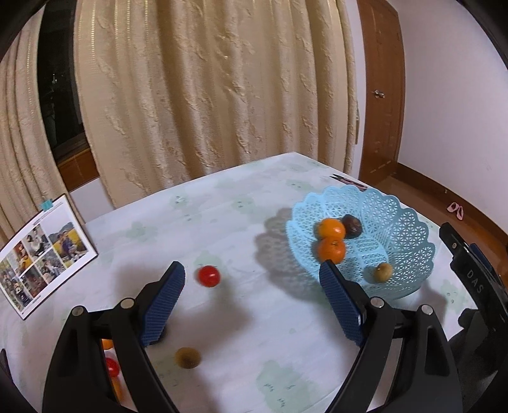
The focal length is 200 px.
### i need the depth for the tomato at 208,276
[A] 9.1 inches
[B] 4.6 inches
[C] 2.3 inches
A

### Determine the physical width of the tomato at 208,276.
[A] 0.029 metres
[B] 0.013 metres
A

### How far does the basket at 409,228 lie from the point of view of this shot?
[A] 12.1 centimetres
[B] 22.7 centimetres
B

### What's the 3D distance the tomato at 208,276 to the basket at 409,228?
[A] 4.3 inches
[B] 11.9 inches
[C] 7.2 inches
B

